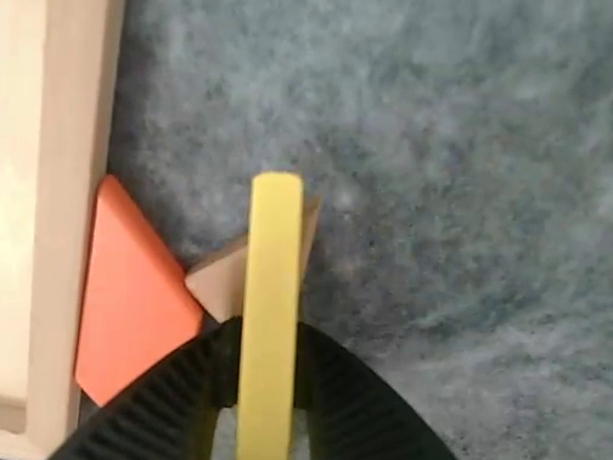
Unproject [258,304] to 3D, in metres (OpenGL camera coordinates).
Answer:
(-0.008, -0.013, -0.094)

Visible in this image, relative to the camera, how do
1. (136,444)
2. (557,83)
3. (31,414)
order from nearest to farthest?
1. (136,444)
2. (557,83)
3. (31,414)

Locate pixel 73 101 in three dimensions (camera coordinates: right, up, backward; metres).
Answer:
(-0.042, 0.023, -0.098)

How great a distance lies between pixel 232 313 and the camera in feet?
0.40

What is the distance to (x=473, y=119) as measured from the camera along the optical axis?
0.11 m

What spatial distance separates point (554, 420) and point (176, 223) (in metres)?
0.11

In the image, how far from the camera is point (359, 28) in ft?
0.34

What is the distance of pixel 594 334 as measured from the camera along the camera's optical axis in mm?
130

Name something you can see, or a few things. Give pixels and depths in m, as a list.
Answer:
- tray (77,142): 0.101 m
- orange triangle (130,290): 0.115 m

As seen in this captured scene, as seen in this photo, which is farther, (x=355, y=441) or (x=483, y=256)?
(x=483, y=256)

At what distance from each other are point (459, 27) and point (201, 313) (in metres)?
0.08

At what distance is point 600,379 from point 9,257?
0.455ft

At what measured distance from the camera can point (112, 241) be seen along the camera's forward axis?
4.35 inches

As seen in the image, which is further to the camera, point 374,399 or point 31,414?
point 31,414

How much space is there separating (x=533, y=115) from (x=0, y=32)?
0.10 m

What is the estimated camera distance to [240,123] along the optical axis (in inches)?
4.29

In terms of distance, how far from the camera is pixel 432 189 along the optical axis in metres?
0.12

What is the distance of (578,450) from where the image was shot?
0.15 m
